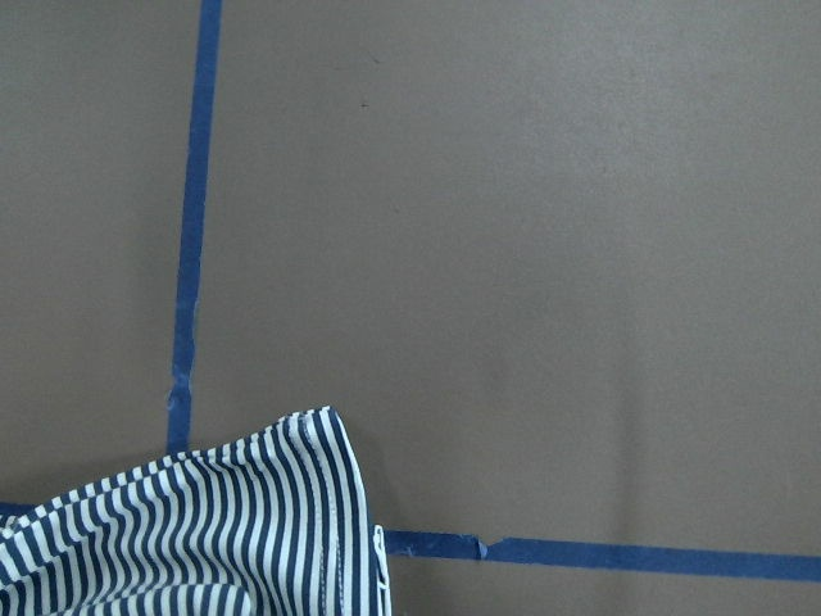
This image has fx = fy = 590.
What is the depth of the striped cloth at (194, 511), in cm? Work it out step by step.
Actual span ≈ 14.0 cm
Edge pixels: (25, 513), (367, 510)
Apparent span = √((367 - 25)² + (513 - 510)²) = 342 px
Depth = focal length · actual span / apparent span = 590 · 14.0 / 342 = 24.2 cm
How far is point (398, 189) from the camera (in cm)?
25.6
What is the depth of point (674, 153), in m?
0.253
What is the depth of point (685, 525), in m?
0.234
